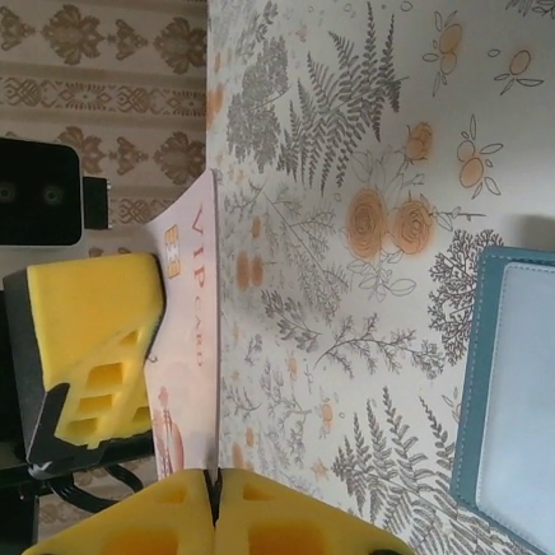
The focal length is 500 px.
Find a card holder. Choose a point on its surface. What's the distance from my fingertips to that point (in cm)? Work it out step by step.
Where the fingertips would meet: pixel (213, 494), depth ≈ 9.3 cm
Card holder: pixel (532, 448), depth ≈ 16.8 cm
Forward = object depth - fingertip depth = 16.8 - 9.3 = 7.5 cm
Right of the fingertips ≈ 11.0 cm
Down from the fingertips ≈ 1.4 cm
Distance = √(forward² + right² + down²) = √(7.5² + 11.0² + 1.4²) = 13.4 cm
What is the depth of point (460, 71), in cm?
20.9
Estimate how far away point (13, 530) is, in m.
0.246
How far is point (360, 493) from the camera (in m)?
0.298
